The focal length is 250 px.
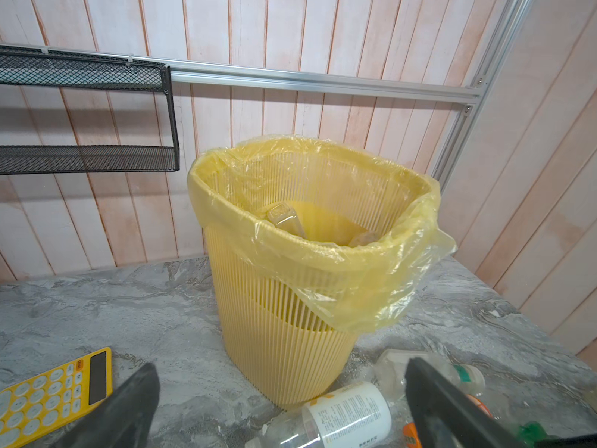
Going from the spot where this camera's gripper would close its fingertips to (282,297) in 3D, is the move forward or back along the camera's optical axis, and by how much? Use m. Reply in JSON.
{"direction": "forward", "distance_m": 0.137}

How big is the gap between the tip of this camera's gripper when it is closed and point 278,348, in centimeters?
20.1

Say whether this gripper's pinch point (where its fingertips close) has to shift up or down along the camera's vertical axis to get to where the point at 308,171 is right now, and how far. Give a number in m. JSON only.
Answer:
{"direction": "up", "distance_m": 0.133}

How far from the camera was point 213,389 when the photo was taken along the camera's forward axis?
0.365m

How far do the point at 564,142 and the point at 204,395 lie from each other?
0.810m

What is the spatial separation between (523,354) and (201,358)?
23.30 inches

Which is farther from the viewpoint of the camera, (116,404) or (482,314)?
(482,314)

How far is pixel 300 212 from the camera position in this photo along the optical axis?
0.454 meters

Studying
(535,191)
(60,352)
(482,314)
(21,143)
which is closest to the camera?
(60,352)

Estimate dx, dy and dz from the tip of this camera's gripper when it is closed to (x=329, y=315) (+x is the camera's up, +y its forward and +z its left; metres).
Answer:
(-0.018, 0.112, -0.030)

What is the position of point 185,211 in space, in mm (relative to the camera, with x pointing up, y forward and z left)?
(26, 558, 261)

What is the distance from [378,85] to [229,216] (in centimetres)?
48.8

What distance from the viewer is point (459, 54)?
61.7 cm

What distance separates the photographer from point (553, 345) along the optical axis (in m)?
0.520

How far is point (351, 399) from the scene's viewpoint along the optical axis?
32.0 cm

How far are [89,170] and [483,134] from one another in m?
0.847

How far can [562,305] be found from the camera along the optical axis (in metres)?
0.583

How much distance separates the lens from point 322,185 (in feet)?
1.379

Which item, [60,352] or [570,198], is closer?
[60,352]

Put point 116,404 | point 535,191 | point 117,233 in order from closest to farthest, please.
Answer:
point 116,404, point 117,233, point 535,191

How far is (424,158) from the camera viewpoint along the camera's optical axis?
0.741 metres

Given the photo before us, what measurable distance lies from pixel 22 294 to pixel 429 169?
1.005m

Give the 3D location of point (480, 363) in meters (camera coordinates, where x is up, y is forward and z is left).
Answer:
(-0.234, 0.466, -0.324)

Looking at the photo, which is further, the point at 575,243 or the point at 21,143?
the point at 575,243

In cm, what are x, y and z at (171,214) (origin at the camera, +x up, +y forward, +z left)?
(2.0, 54.7, 28.8)

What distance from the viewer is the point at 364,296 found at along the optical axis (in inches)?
7.84

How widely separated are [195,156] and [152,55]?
0.170 m
